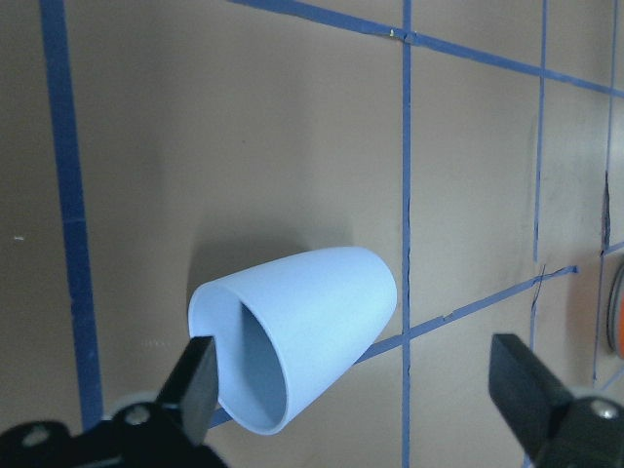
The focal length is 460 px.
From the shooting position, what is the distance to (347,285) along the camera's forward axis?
0.240 m

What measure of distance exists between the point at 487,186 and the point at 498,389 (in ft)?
1.116

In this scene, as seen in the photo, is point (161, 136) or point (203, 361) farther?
point (161, 136)

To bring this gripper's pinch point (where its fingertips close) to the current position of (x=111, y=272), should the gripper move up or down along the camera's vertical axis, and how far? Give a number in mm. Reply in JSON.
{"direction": "up", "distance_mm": 19}

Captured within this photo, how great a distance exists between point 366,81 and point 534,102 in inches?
10.53

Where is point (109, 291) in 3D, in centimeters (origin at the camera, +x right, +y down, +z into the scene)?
(-10.1, 2.8, 21.8)

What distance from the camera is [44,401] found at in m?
0.203

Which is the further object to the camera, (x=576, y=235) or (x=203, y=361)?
(x=576, y=235)

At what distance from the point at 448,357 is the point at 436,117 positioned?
8.57 inches

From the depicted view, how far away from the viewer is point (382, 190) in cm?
34.3

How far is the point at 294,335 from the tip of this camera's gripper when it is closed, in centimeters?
4.8

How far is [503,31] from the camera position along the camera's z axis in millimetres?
437

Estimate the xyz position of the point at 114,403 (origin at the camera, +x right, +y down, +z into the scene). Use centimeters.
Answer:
(-10.1, 8.4, 22.3)

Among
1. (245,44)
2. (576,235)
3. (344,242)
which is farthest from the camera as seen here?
(576,235)

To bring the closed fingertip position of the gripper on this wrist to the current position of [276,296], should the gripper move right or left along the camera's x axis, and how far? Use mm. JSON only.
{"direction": "left", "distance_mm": 31}

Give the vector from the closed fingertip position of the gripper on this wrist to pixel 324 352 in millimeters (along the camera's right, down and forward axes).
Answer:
(-10, 17, 54)

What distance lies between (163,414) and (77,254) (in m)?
0.134

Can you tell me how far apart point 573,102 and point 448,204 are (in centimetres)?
29.1

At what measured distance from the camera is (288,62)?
276 millimetres

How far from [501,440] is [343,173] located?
39.2 cm

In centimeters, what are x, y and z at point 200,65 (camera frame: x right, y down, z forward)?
(-6.3, -8.7, 23.9)

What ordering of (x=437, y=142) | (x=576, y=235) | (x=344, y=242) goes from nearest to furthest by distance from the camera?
(x=344, y=242)
(x=437, y=142)
(x=576, y=235)

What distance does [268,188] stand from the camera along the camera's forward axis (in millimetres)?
275

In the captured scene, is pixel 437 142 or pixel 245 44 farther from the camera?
pixel 437 142

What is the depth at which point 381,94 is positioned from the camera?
0.332 m

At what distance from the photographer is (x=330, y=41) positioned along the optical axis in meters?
0.296

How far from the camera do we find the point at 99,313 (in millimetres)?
216
